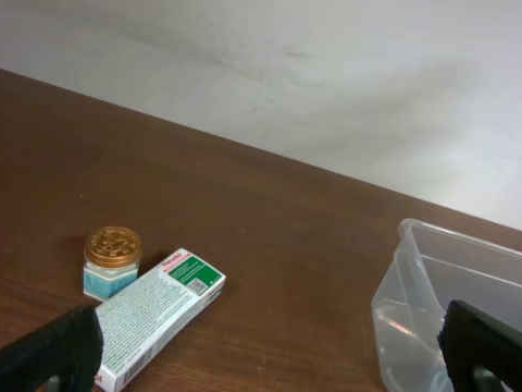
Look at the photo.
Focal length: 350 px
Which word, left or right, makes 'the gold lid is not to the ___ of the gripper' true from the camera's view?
right

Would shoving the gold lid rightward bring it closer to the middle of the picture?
yes

